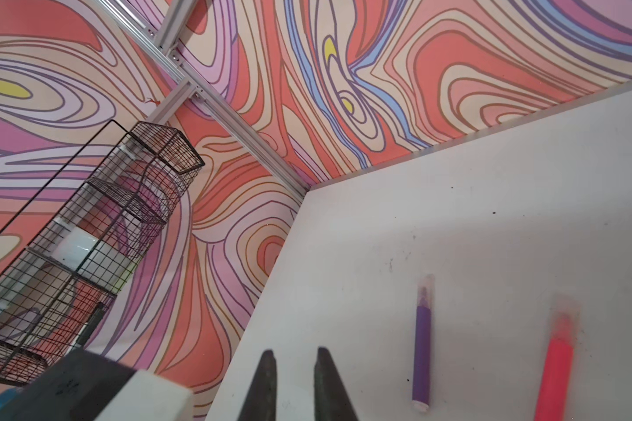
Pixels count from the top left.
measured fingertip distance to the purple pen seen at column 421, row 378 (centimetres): 27.3
